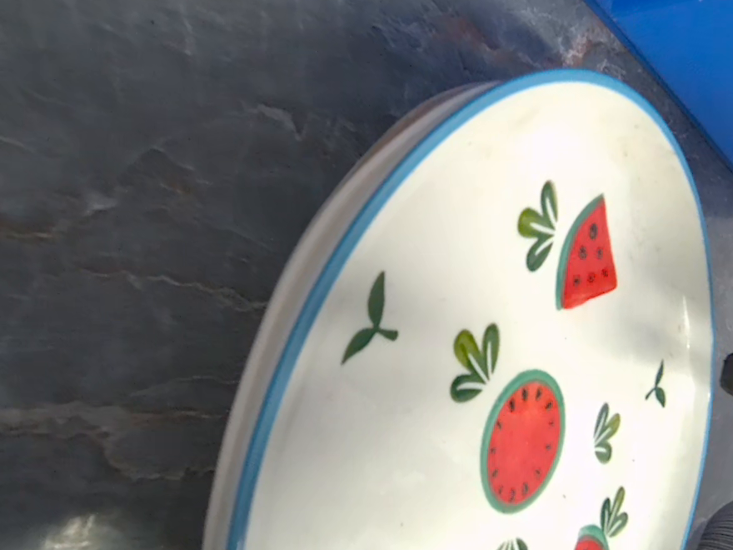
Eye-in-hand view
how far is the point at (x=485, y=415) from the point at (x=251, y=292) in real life 7.1 cm
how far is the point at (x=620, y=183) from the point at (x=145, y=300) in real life 13.7 cm
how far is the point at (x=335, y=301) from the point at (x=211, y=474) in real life 5.8 cm
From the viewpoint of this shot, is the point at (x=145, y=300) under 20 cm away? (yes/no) yes
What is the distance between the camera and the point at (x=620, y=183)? 17.0 cm
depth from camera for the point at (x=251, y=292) 13.9 cm
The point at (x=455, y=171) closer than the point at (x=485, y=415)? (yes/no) yes
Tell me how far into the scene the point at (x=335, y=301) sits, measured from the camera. 10.7 cm
